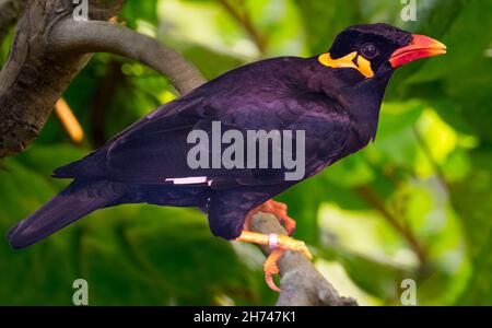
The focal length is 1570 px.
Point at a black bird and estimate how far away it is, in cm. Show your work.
Position in the image: (241, 106)
Edge pixels: (11, 241), (444, 47)
Apparent span = sqrt((444 - 11)**2 + (241 - 47)**2) = 474 px
True span ~ 28.0 cm
Distance from the camera = focal length * true span / apparent span = 1570 * 28.0 / 474 = 92.7 cm
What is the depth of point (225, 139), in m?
0.927
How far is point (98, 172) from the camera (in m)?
0.905
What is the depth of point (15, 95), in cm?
102.3
